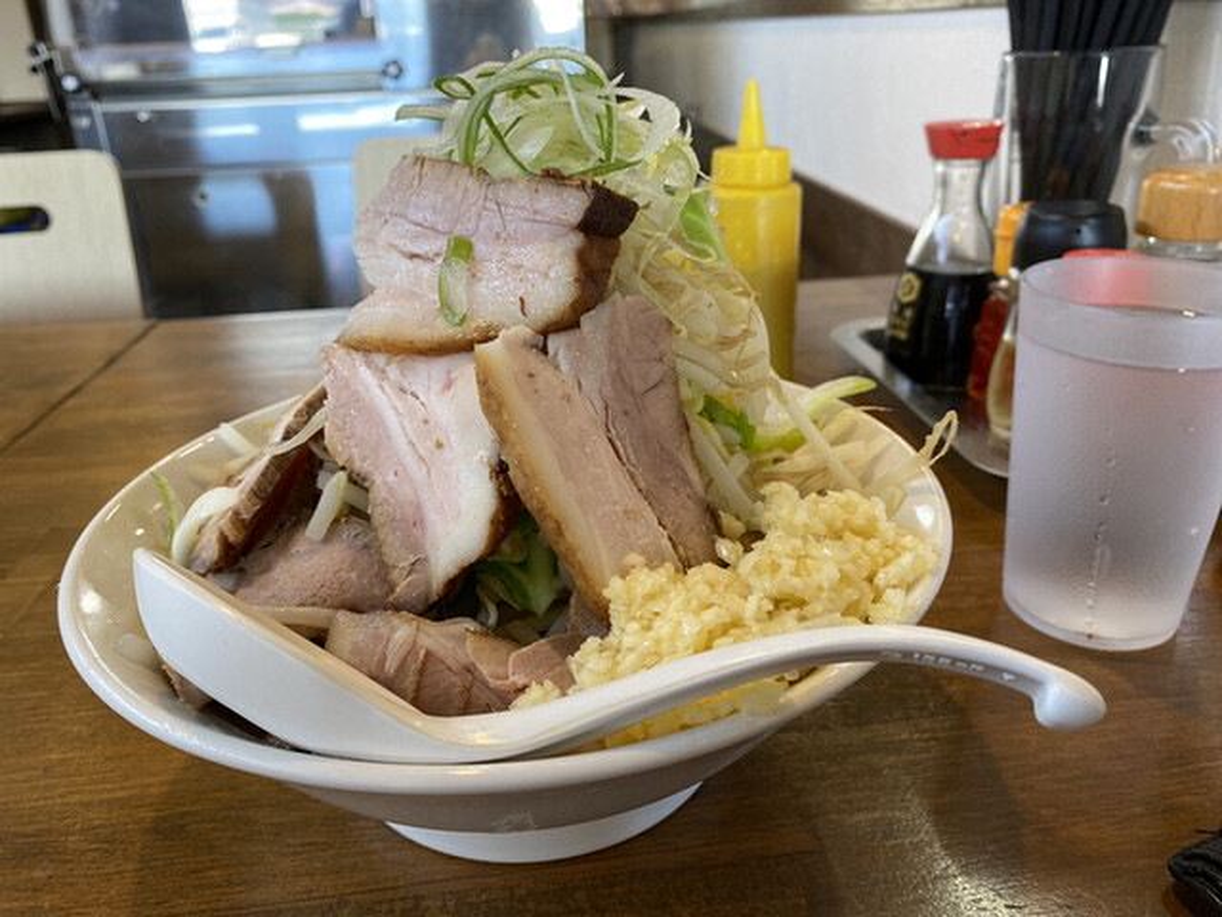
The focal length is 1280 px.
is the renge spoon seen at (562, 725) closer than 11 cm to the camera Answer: no
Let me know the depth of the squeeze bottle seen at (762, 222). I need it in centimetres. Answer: The distance from the camera to the squeeze bottle seen at (762, 222) is 53.2 cm.
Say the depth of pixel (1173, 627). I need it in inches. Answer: Pixel (1173, 627) has a depth from the camera of 15.3 in.
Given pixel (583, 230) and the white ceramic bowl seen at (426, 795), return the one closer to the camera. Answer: In the comparison between pixel (583, 230) and the white ceramic bowl seen at (426, 795), the closer to the camera is the white ceramic bowl seen at (426, 795).
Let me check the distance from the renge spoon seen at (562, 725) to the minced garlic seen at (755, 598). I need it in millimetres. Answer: The direct distance between the renge spoon seen at (562, 725) and the minced garlic seen at (755, 598) works out to 57 mm.
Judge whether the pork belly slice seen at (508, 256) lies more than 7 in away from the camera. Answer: yes
